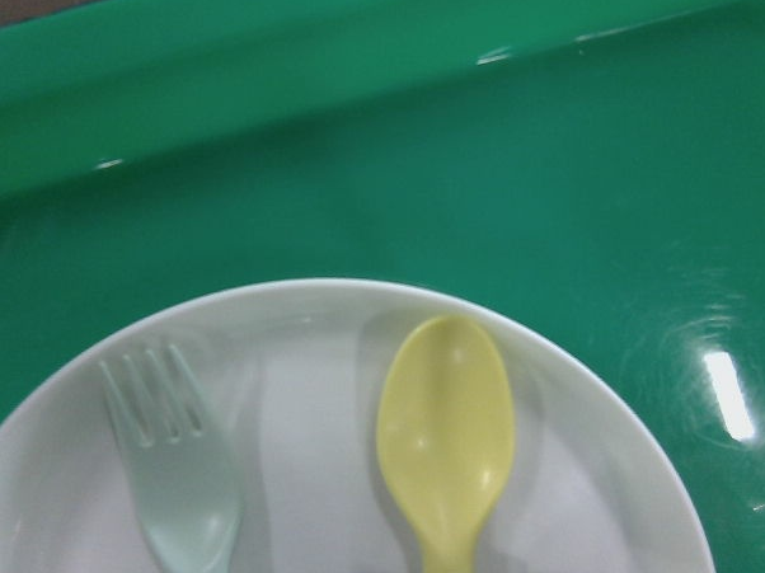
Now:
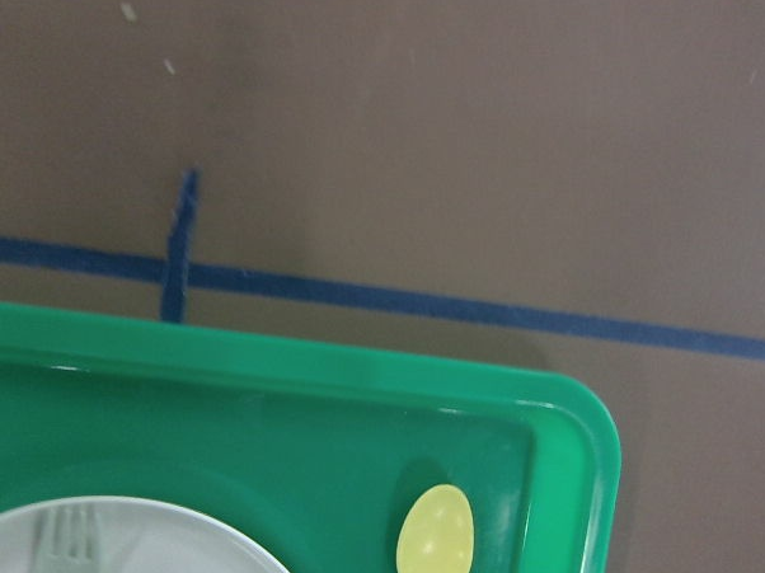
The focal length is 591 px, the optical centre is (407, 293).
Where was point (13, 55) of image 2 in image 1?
out of view
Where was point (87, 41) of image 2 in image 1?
out of view
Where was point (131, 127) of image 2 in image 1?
out of view
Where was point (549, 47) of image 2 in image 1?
out of view
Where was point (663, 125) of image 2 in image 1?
out of view
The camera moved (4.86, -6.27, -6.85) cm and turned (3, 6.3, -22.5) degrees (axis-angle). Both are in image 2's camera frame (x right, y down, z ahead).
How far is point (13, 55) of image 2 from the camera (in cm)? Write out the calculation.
In image 1: out of view, so can't triangulate
Estimated depth ≈ 20.9 cm
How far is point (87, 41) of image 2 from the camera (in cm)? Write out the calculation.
In image 1: out of view, so can't triangulate
Estimated depth ≈ 21.2 cm
